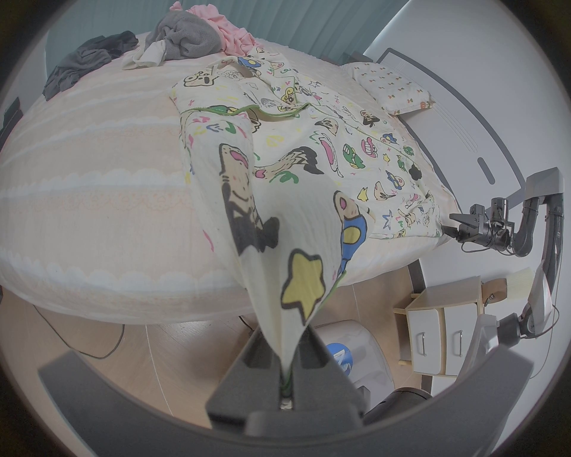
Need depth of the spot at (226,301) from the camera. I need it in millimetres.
The spot at (226,301) lies at roughly 114 mm from the camera.
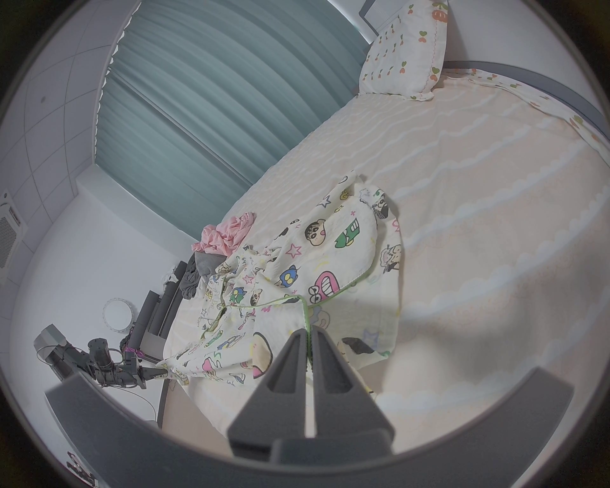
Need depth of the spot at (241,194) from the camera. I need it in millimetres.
The spot at (241,194) lies at roughly 1827 mm from the camera.
